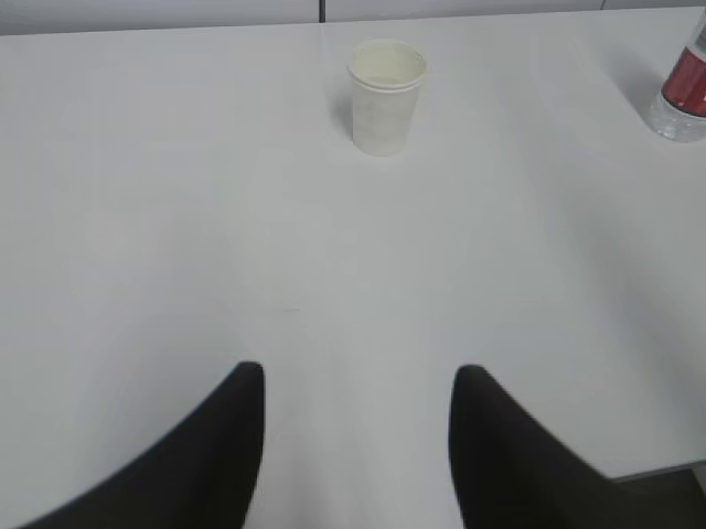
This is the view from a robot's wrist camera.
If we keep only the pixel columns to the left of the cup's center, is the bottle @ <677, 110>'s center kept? No
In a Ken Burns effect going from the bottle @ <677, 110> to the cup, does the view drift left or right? Left
